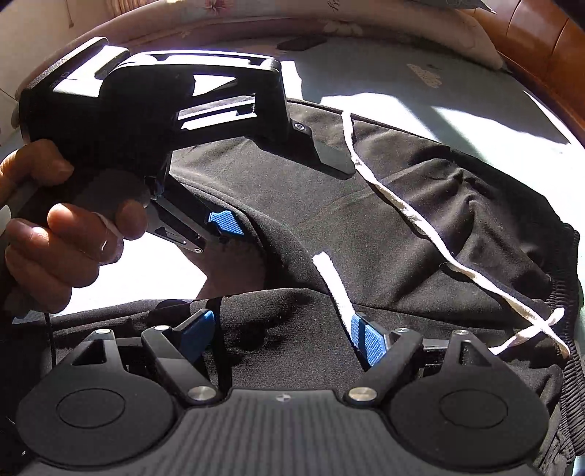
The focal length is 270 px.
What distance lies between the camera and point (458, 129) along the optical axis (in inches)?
12.42

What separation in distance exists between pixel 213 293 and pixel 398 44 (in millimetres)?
854

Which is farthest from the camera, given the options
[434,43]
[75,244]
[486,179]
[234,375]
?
[434,43]

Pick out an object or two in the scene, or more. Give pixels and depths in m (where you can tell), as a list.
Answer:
- elastic waistband (569, 293)
- trousers (420, 227): 0.199 m
- drawstring (335, 285): 0.180 m
- pillow (457, 22)

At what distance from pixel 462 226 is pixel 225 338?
20.9 centimetres

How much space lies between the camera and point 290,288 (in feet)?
0.557

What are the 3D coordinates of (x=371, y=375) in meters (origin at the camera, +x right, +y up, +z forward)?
(0.024, -0.033, 0.065)

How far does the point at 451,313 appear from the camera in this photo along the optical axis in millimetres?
155

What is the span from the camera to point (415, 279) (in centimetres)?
17.7

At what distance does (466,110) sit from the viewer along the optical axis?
35.4 cm

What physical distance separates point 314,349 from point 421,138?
271 millimetres

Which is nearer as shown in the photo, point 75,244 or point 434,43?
point 75,244

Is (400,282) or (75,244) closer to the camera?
(75,244)

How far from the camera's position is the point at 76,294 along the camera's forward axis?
0.647ft

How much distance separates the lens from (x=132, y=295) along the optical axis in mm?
194

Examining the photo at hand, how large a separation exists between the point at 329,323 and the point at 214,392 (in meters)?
0.118

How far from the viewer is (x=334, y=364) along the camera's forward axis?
6.05 inches

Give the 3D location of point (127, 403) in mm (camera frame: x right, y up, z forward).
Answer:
(-36, -35, 48)
